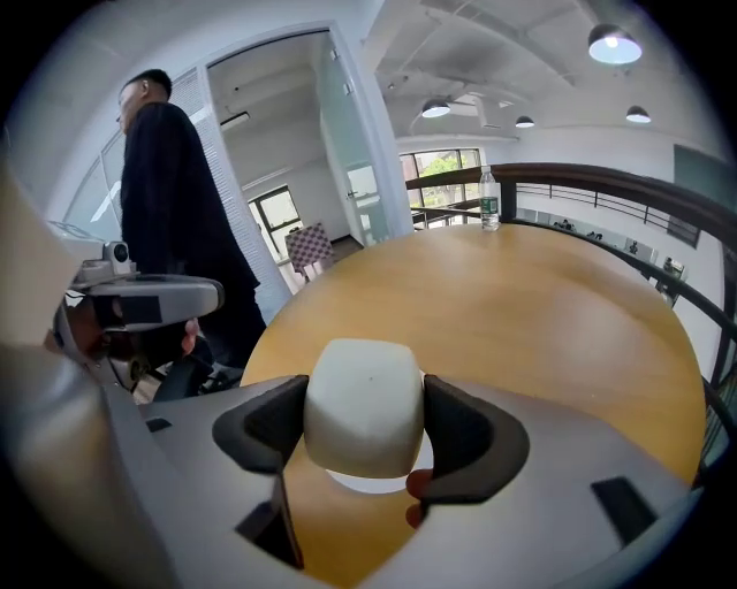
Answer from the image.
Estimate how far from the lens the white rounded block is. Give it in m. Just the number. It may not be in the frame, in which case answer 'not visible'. 0.08
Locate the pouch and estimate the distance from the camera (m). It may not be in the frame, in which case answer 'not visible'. not visible
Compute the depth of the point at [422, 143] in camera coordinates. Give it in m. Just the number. 3.58
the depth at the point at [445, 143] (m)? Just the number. 3.65
